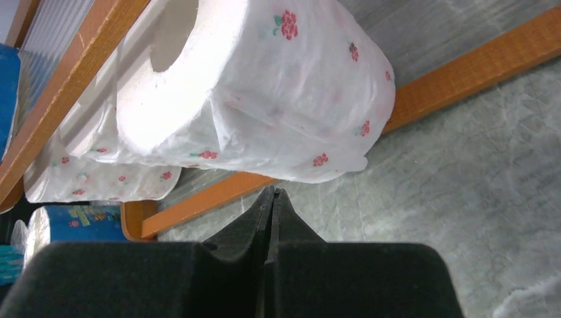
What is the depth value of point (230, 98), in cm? Looking through the camera, point (230, 98) is about 9.9 cm away.
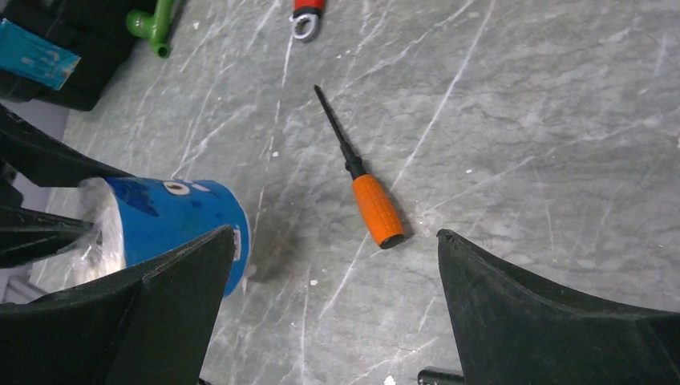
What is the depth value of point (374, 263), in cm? Looking through the camera, point (374, 263) is about 30.3 cm away.
